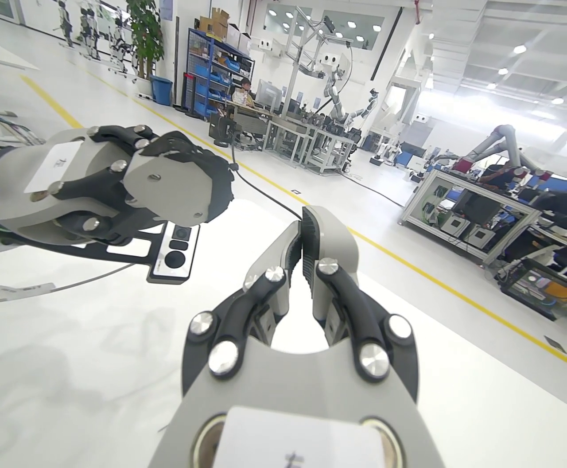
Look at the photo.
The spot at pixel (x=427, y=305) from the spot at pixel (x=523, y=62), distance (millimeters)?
Around 5725 millimeters, point to point.
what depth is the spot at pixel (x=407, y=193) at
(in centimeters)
Somewhere near 474.4 centimeters.
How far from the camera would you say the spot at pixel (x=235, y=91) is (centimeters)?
The camera is 370.9 centimeters from the spot at pixel (x=235, y=91).
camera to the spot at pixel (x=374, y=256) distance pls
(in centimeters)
206.1 centimeters.
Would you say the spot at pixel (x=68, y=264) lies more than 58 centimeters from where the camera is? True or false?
false
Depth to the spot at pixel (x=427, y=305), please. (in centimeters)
The camera is 164.2 centimeters from the spot at pixel (x=427, y=305).
